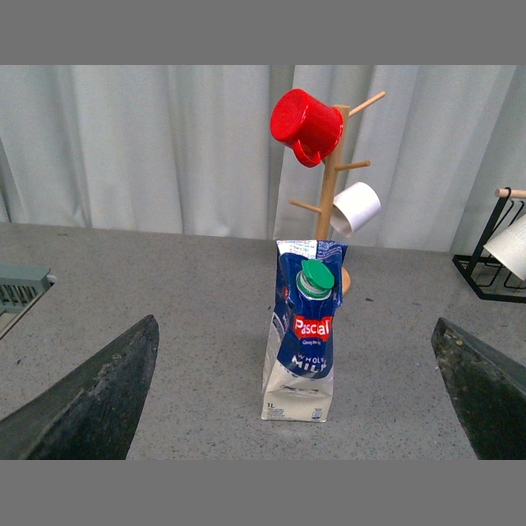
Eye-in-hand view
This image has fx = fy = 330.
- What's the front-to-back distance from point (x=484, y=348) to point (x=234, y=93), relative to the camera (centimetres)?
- Approximately 47.8 centimeters.
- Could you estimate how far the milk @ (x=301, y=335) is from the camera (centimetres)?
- Approximately 27.2 centimeters.
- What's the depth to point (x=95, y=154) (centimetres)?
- Approximately 63.7 centimeters.
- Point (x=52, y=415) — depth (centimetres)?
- Approximately 6.1 centimeters.
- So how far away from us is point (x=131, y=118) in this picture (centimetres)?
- Approximately 59.3 centimeters.
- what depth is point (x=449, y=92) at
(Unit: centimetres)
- Approximately 55.1 centimeters.
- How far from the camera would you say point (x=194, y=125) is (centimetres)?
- Approximately 60.4 centimeters.
